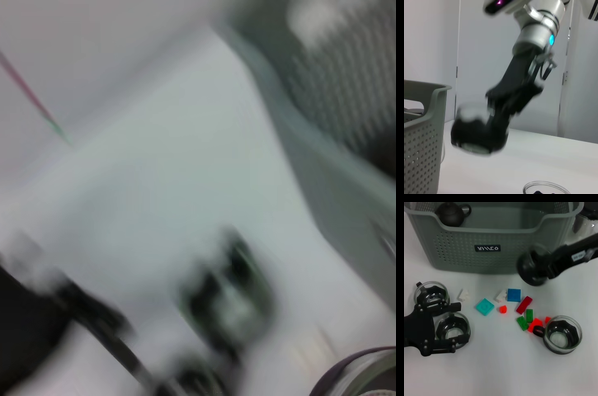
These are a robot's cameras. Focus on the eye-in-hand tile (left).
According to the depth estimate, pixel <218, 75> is 59.0cm from the camera.
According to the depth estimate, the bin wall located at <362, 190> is 25.7cm from the camera.
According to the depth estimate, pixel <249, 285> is 40.9cm from the camera.
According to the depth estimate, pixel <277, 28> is 40.6cm from the camera.
